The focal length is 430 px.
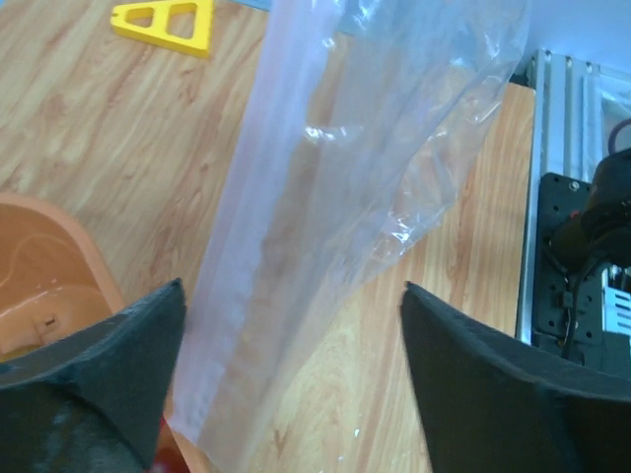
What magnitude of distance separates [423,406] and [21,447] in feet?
0.34

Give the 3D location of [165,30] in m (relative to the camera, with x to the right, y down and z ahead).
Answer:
(-0.191, -0.262, 0.531)

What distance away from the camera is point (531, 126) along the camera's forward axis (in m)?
0.56

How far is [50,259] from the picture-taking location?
33.2 cm

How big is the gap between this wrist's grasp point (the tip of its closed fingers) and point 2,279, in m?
0.31

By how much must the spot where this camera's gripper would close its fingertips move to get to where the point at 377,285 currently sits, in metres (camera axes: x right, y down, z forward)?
(0.072, 0.032, 0.299)

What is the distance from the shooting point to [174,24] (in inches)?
21.57

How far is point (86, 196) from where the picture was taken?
0.44 meters

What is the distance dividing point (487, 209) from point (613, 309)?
6.67 inches

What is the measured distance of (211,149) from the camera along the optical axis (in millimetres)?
487

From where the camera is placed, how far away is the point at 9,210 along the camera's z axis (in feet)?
0.86

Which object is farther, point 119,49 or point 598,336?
point 119,49

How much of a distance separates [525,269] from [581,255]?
0.183 feet

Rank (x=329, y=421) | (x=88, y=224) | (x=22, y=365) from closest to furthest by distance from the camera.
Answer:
(x=22, y=365) < (x=329, y=421) < (x=88, y=224)

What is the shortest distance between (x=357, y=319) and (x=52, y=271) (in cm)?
28.4

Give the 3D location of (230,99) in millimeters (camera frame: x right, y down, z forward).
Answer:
(-105, -168, 518)

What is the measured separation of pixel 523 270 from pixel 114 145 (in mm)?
480

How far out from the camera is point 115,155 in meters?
0.47

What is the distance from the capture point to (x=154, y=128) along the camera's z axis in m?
0.49

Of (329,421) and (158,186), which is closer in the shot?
(329,421)

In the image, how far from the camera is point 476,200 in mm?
507

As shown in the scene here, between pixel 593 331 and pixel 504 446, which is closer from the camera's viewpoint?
pixel 504 446

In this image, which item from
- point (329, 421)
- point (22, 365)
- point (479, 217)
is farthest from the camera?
point (479, 217)

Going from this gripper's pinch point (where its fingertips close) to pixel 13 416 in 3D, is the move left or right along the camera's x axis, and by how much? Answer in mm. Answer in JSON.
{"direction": "left", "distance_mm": 35}

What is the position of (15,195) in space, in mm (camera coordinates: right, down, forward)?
(-190, -26, 259)

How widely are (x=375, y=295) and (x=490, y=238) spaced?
0.15 meters

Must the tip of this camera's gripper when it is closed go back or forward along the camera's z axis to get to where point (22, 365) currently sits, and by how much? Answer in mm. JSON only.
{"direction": "back", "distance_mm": 75}
